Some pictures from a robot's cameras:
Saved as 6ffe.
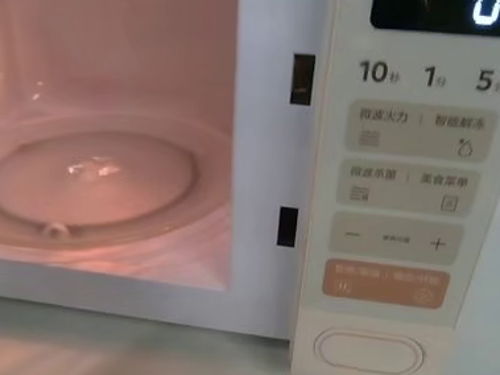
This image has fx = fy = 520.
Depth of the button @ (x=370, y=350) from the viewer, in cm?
about 31.1 cm
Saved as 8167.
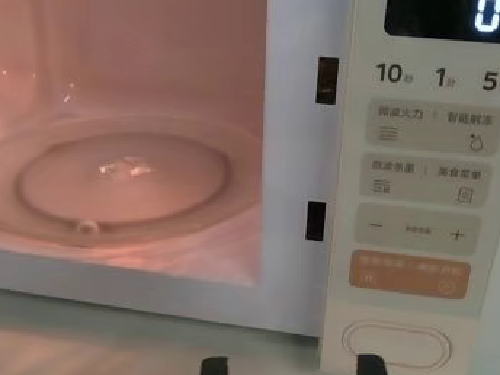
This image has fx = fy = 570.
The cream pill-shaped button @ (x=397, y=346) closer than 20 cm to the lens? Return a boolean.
false
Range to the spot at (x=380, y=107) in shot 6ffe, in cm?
about 24.3 cm
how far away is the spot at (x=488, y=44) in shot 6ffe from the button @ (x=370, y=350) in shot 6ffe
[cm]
about 18.2 cm
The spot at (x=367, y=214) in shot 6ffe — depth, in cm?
about 26.9 cm
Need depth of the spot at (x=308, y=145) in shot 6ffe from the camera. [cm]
about 25.8 cm
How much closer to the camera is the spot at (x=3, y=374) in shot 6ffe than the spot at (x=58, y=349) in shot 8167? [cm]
6.7 cm
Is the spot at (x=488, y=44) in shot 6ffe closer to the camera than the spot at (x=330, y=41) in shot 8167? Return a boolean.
true
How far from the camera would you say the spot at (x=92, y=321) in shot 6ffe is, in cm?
about 36.9 cm
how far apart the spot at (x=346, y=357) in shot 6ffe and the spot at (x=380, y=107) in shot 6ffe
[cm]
about 15.8 cm
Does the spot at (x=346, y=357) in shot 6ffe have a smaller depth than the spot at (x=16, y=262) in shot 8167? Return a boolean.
true
